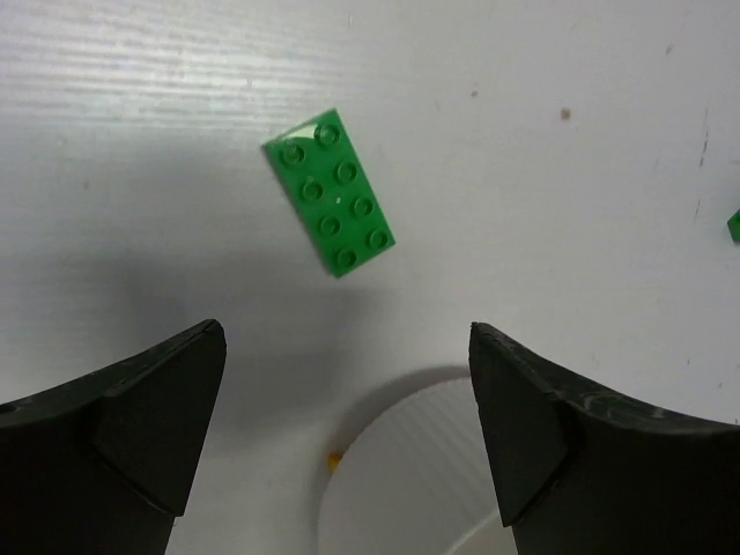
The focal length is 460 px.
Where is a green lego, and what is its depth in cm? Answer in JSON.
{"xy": [331, 192], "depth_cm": 18.6}
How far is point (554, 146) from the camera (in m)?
0.230
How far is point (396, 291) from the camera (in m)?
0.221
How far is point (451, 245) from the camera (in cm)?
22.5
